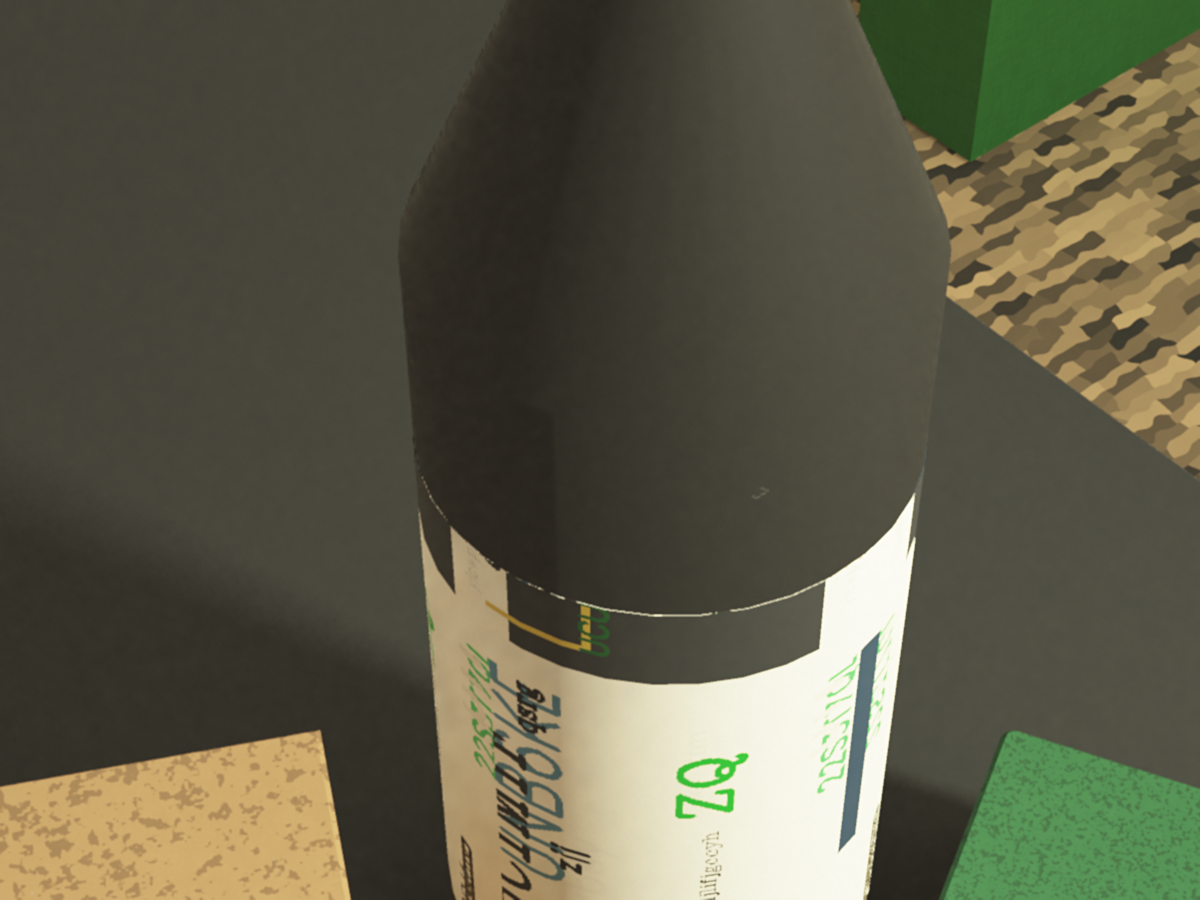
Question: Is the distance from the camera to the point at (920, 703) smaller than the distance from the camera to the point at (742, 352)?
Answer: No

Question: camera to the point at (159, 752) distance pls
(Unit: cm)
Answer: Around 50.9 cm

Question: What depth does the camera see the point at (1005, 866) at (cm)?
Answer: Around 44.8 cm

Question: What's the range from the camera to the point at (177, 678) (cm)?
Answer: Around 52.2 cm

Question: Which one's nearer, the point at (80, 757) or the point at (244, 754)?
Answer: The point at (244, 754)

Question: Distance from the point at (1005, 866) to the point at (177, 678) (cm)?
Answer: Around 18.2 cm

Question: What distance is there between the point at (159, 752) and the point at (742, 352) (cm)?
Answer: Around 24.0 cm

